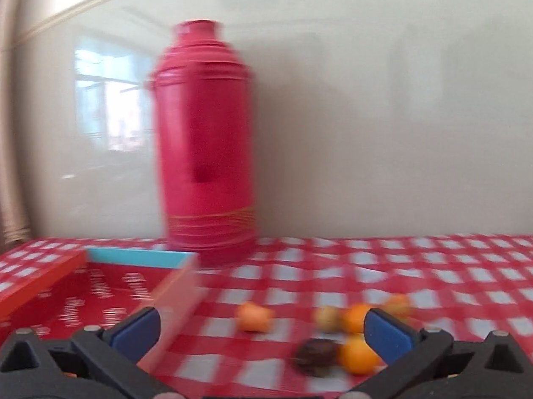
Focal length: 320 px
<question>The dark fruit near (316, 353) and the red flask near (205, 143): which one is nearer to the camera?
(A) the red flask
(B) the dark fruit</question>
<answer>B</answer>
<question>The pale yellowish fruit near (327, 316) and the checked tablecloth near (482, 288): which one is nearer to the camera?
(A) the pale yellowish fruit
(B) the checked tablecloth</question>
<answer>A</answer>
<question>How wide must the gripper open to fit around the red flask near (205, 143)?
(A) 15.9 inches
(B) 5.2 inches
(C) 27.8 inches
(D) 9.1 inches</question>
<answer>B</answer>
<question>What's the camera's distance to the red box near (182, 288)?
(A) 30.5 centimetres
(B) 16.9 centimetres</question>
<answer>A</answer>
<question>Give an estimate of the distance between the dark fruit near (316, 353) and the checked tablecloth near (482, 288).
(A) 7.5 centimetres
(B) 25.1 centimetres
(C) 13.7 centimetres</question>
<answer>B</answer>
